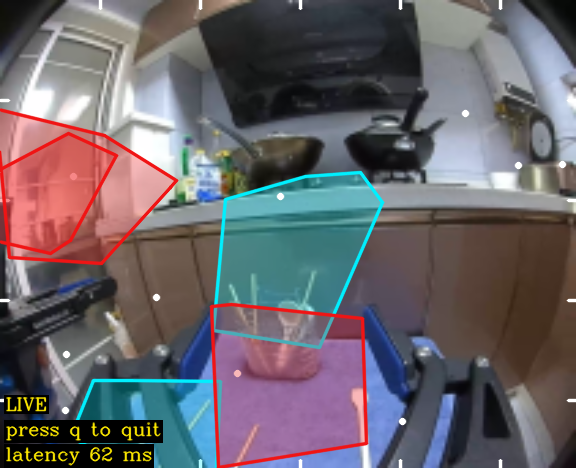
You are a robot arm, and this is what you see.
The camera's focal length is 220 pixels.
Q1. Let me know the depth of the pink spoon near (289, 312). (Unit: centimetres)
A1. 37.9 cm

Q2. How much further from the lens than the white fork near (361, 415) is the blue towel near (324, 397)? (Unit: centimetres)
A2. 5.6 cm

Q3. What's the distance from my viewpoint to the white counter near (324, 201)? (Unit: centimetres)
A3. 42.1 cm

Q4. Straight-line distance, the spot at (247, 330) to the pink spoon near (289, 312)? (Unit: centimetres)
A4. 8.3 cm

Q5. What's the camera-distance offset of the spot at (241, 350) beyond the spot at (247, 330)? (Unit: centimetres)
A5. 8.7 cm

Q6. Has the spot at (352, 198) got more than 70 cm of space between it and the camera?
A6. no

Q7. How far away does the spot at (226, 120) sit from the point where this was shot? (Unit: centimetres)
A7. 102.4 cm

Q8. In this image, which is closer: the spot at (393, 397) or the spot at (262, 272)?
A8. the spot at (393, 397)

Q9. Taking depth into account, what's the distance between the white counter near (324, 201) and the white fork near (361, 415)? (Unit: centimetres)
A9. 38.5 cm

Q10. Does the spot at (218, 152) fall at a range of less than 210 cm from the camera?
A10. yes

